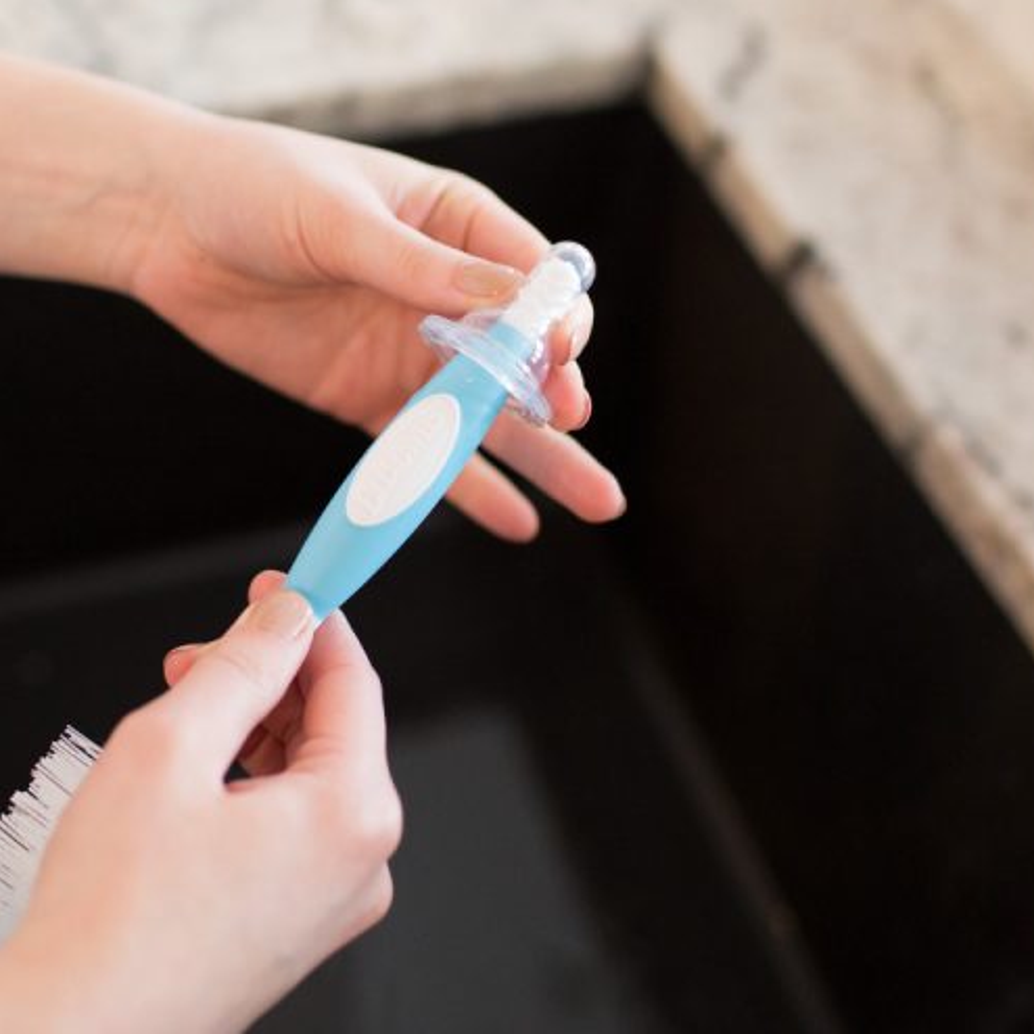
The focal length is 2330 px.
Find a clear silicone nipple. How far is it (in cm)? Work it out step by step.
Pixel: (519, 329)
Opposite edges: (483, 368), (588, 251)
Apparent span = √((588 - 483)² + (368 - 251)²) = 157 px
Actual span ≈ 4.3 cm
Depth = focal length · actual span / apparent span = 2330 · 4.3 / 157 = 63.8 cm
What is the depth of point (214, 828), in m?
0.564
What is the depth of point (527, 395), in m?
0.641
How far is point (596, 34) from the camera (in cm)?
88.1
